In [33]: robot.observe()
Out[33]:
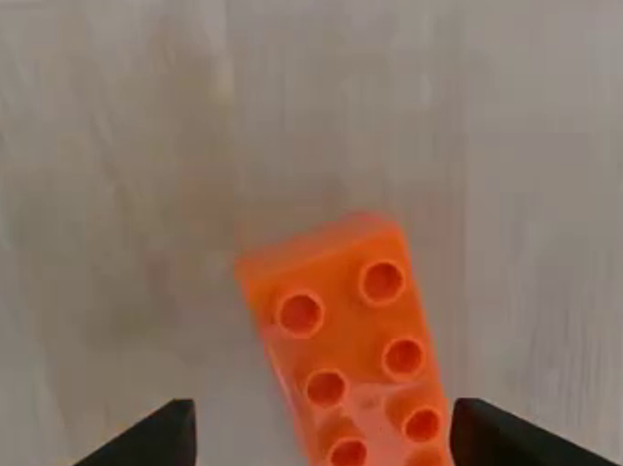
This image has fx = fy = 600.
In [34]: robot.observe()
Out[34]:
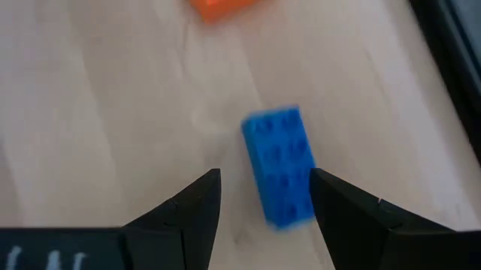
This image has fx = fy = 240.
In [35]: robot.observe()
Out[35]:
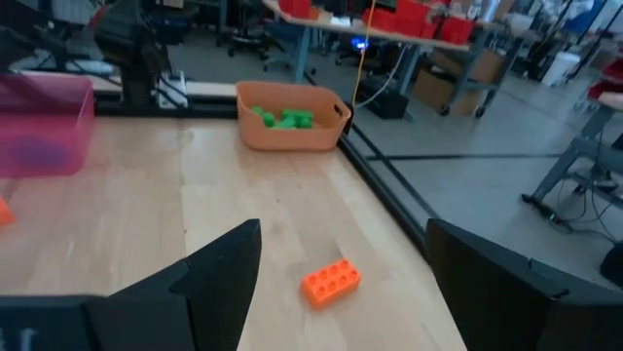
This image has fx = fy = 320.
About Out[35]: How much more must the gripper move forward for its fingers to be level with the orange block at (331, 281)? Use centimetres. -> I'd say 18.1cm.
